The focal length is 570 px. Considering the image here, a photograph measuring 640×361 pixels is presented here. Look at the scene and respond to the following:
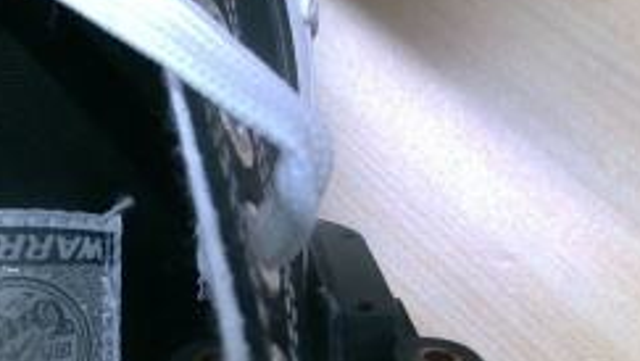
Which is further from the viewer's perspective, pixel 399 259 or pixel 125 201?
pixel 399 259

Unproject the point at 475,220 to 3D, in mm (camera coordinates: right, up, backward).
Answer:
(41, -11, -161)

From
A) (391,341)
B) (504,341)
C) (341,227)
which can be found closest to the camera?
(391,341)

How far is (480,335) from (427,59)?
76 mm

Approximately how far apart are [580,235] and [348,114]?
2.74 inches

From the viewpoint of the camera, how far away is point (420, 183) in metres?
0.16

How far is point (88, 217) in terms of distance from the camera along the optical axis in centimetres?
8.3

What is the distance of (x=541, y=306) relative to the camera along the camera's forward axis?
16.0cm

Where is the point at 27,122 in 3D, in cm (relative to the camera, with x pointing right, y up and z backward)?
(-4.5, 0.9, -8.4)

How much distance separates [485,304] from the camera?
0.524ft

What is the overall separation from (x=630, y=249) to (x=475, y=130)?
5.1 centimetres

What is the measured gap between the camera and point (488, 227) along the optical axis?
0.528ft

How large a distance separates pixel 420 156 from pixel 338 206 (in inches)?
1.02

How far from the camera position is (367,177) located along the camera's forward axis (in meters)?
0.16

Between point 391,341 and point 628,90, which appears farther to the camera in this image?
point 628,90

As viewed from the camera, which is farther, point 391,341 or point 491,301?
point 491,301

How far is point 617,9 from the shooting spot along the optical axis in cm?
16.6

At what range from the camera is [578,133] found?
0.16 metres

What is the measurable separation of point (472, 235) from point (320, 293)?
0.276ft

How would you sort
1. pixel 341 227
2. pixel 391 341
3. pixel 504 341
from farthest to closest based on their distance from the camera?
pixel 504 341 → pixel 341 227 → pixel 391 341

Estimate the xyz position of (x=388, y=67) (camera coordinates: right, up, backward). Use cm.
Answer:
(1.8, 3.0, -16.3)

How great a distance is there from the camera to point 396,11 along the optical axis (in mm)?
164
